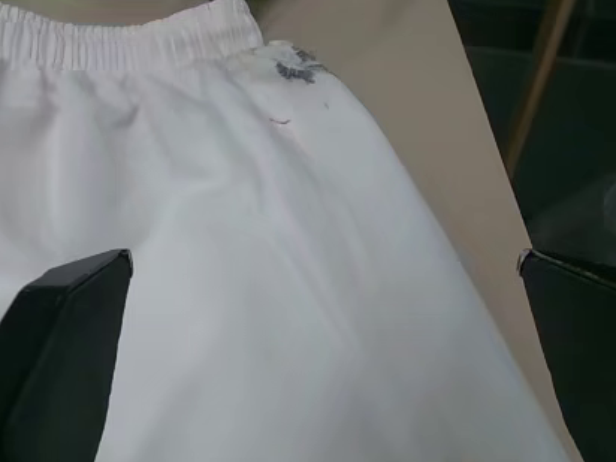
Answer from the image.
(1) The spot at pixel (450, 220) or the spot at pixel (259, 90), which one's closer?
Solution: Looking at the spot at pixel (259, 90) and the spot at pixel (450, 220), what sits nearer the lens is the spot at pixel (450, 220).
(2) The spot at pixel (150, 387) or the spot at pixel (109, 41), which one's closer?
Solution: Looking at the spot at pixel (109, 41) and the spot at pixel (150, 387), what sits nearer the lens is the spot at pixel (150, 387).
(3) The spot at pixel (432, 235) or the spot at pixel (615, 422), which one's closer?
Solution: Looking at the spot at pixel (615, 422) and the spot at pixel (432, 235), what sits nearer the lens is the spot at pixel (615, 422).
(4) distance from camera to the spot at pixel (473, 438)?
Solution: The distance from the camera to the spot at pixel (473, 438) is 15.8 cm.
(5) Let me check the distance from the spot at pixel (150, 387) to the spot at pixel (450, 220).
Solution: From the spot at pixel (150, 387) to the spot at pixel (450, 220) it is 11.7 cm.
